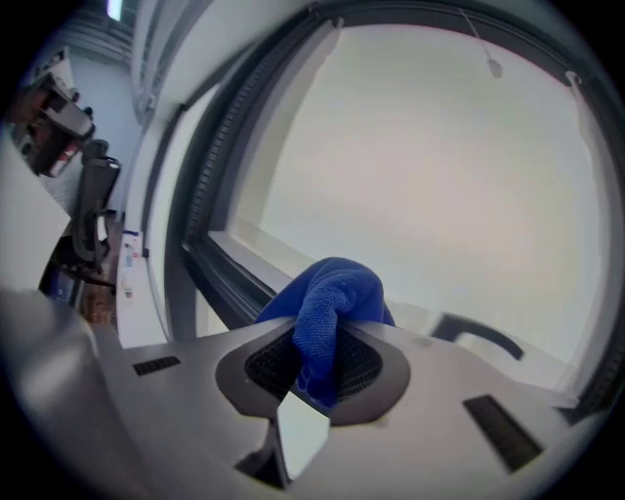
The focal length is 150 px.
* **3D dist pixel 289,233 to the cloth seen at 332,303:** 15.6 cm.
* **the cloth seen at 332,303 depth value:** 8.7 cm.
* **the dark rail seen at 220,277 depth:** 18.8 cm.
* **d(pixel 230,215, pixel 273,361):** 29.6 cm.
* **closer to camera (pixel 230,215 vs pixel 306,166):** Pixel 306,166.
